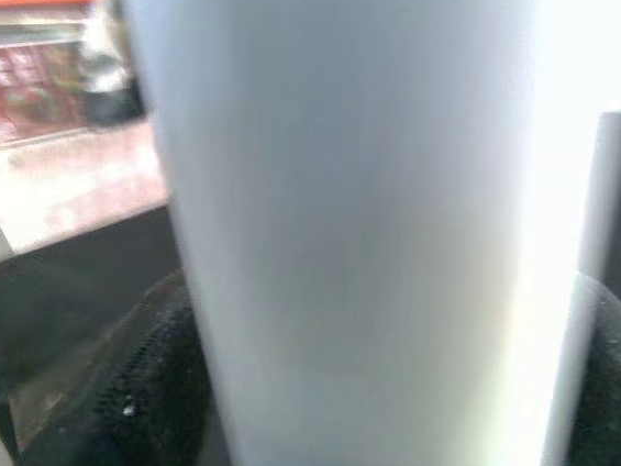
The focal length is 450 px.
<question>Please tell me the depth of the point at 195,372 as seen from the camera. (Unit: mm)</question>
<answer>70mm</answer>
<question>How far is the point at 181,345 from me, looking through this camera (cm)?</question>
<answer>6.8cm</answer>
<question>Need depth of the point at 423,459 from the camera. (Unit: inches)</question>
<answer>2.4in</answer>
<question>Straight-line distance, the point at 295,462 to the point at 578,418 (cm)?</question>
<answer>4.2cm</answer>
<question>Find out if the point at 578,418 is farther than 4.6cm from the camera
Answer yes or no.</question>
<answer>yes</answer>
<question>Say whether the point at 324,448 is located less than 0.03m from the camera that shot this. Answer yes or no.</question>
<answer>no</answer>
